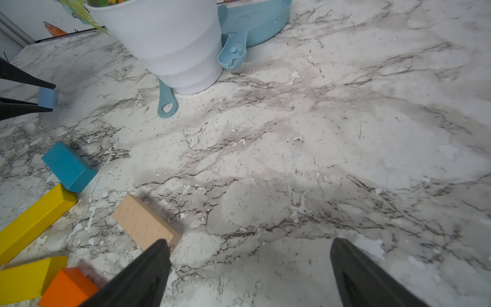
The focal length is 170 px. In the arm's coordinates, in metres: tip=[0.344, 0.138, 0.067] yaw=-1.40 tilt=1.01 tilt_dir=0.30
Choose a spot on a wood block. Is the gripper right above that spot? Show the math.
Wood block: at (144, 225)
Spot straight below the gripper: (261, 254)
Offset right in the image ≈ -0.110 m
Offset up in the image ≈ 0.021 m
Image right, in the arm's axes = (cos(yaw), sin(yaw)) = (cos(-1.40), sin(-1.40)) = (0.170, -0.985)
Image up, in the arm's axes = (-sin(yaw), cos(yaw)) = (0.985, 0.170)
Move = offset right × image right + offset up × image up = -0.110 × (0.170, -0.985) + 0.021 × (0.985, 0.170) = (0.002, 0.112) m
Goal = tip + move = (0.344, 0.138) + (0.002, 0.112) = (0.346, 0.250) m
Length of the move = √(0.002² + 0.112²) = 0.112 m
Lined up (within 0.02 m)? 0.112 ≥ 0.02, so no
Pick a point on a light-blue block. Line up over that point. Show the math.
Light-blue block: at (74, 172)
Spot straight below the gripper: (261, 254)
Offset right in the image ≈ -0.229 m
Offset up in the image ≈ 0.080 m
Image right, in the arm's axes = (cos(yaw), sin(yaw)) = (cos(-1.40), sin(-1.40)) = (0.170, -0.985)
Image up, in the arm's axes = (-sin(yaw), cos(yaw)) = (0.985, 0.170)
Move = offset right × image right + offset up × image up = -0.229 × (0.170, -0.985) + 0.080 × (0.985, 0.170) = (0.040, 0.239) m
Goal = tip + move = (0.344, 0.138) + (0.040, 0.239) = (0.384, 0.377) m
Length of the move = √(0.040² + 0.239²) = 0.242 m
Lined up to begin with (within 0.02 m)? 0.242 ≥ 0.02, so no
